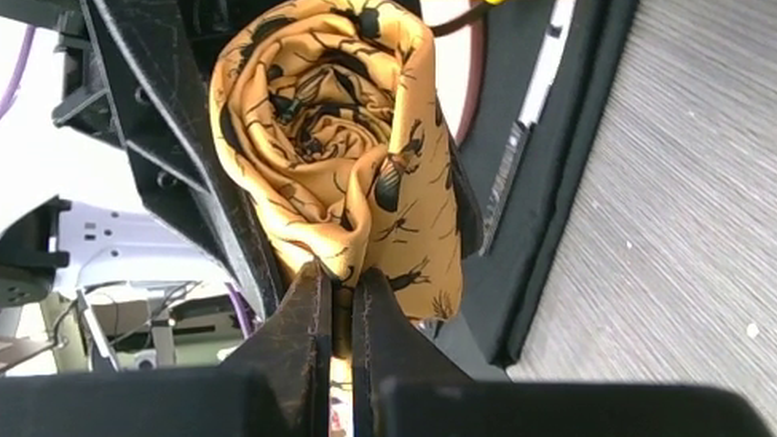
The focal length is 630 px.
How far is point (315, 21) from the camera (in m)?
0.154
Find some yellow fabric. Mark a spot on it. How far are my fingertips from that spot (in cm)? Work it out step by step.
Where the fingertips would meet: pixel (349, 277), depth ≈ 14.9 cm
Yellow fabric: pixel (324, 114), depth ≈ 15.5 cm
Forward = object depth - fingertip depth = 15.5 - 14.9 = 0.6 cm
Right of the fingertips ≈ -0.6 cm
Down from the fingertips ≈ -4.0 cm
Distance = √(forward² + right² + down²) = √(0.6² + (-0.6)² + (-4.0)²) = 4.1 cm
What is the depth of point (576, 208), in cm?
36.6
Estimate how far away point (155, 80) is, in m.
0.159
